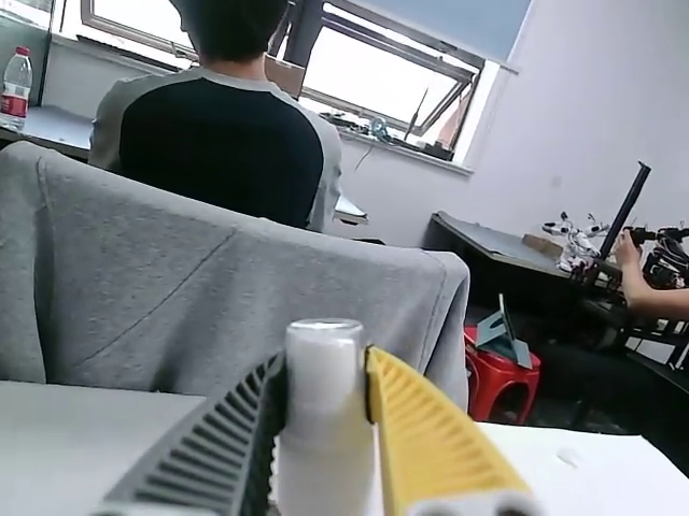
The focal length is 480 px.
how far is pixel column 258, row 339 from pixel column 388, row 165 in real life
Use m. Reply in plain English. In the real scene, pixel column 388, row 165 and pixel column 258, row 339 are separated by 1.86 meters, point to point.
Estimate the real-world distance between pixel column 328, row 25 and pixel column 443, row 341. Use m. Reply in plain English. The Euclidean distance from pixel column 328, row 25 to pixel column 443, row 341 measures 1.83 meters.
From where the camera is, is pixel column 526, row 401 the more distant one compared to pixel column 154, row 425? yes
